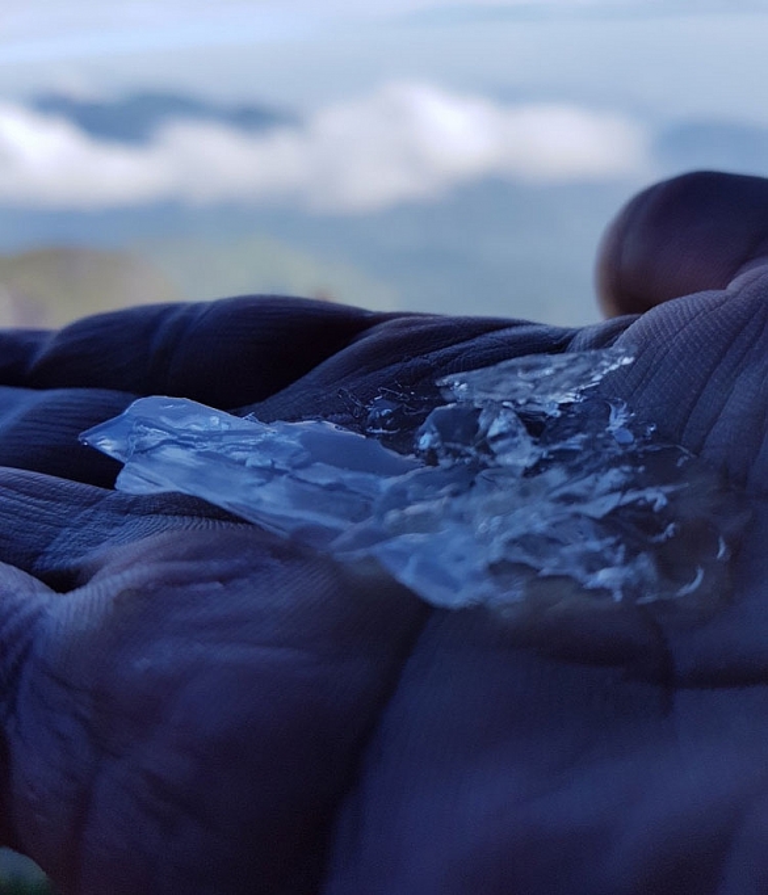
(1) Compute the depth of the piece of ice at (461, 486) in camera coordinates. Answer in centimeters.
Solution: That's 15.9 centimeters.
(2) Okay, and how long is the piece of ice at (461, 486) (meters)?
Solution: 0.070 meters.
